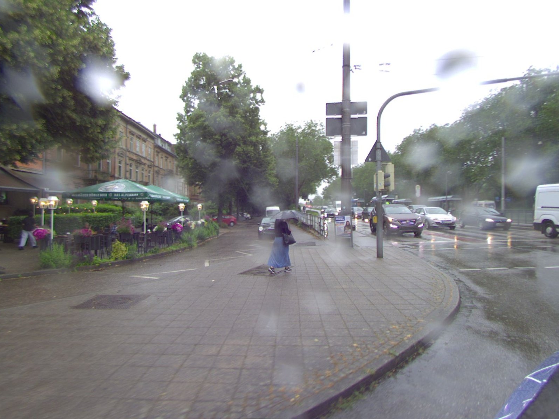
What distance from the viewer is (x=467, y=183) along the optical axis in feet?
261

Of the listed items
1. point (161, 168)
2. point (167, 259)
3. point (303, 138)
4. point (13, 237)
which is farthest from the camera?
point (303, 138)

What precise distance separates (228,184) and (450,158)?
45.2 m

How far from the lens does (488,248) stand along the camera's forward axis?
13154 mm

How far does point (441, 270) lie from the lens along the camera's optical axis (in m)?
8.73

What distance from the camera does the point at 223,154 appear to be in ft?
122

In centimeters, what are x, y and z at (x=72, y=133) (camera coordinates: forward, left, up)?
(1397, 866, 304)

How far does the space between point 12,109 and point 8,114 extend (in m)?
2.30

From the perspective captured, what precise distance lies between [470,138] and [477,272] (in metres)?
62.7

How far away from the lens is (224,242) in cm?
1983

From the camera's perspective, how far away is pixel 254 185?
36720mm

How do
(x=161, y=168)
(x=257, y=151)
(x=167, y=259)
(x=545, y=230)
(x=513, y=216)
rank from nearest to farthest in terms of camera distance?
(x=167, y=259), (x=545, y=230), (x=513, y=216), (x=257, y=151), (x=161, y=168)

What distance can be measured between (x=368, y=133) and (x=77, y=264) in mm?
12038

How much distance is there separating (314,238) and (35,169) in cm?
2249

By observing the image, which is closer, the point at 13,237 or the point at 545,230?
the point at 13,237

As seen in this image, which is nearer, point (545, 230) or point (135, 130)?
point (545, 230)

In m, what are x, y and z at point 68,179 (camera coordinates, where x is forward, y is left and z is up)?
(30.08, 18.99, 2.59)

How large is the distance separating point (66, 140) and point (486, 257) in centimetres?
1587

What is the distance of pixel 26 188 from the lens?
2090 centimetres

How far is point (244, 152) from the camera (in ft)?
111

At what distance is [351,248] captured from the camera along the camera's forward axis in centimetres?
1361

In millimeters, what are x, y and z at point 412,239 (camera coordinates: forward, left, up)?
(18278, -6777, -1454)

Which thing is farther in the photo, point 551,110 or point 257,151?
point 551,110
